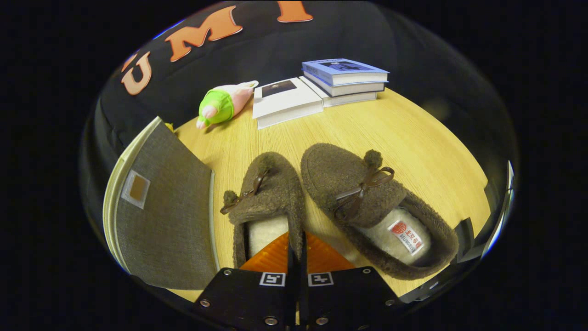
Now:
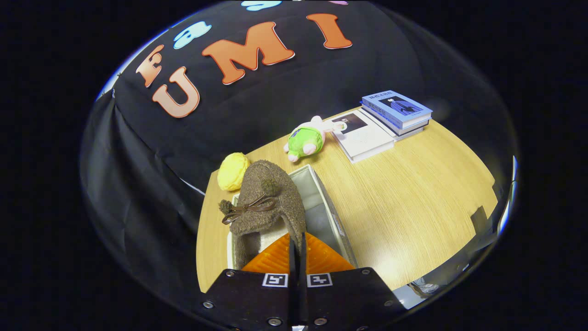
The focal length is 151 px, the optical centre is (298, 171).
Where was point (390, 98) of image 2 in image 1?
[336, 62]
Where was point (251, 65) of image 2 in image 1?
[197, 43]
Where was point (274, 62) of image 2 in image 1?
[220, 37]
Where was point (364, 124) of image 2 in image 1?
[294, 87]
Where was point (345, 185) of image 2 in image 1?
[236, 155]
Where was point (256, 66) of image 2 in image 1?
[202, 43]
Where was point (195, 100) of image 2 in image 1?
[147, 77]
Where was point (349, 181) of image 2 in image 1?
[243, 150]
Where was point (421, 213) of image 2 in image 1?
hidden
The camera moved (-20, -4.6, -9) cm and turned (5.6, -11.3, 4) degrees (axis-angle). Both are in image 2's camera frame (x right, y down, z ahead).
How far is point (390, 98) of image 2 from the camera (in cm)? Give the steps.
In image 1: (336, 62)
Lens distortion: too large to triangulate
Depth by eye ≈ 44.6 cm
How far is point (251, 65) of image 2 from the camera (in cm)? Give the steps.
In image 1: (197, 43)
Lens distortion: too large to triangulate
Depth by eye ≈ 48.3 cm
